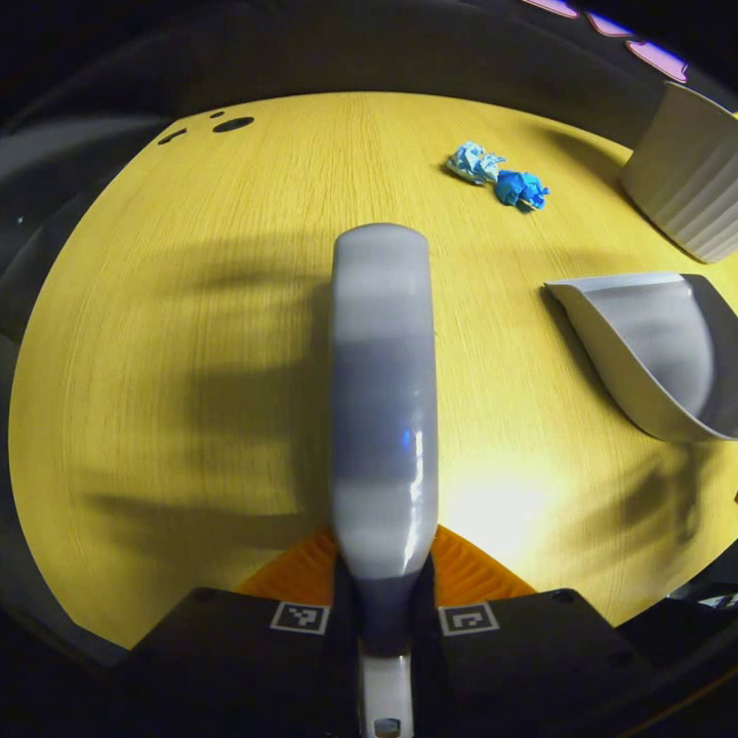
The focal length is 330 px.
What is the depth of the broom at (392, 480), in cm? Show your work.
Real size ≈ 3.8 cm
Endpoints: (331, 480), (438, 480)
Apparent size = 438 - 331 = 107 px
Distance = focal length × real size / apparent size = 330 × 3.8 / 107 = 11.7 cm
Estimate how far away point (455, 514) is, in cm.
16.8
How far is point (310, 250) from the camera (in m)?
0.201
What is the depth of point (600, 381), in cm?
19.6
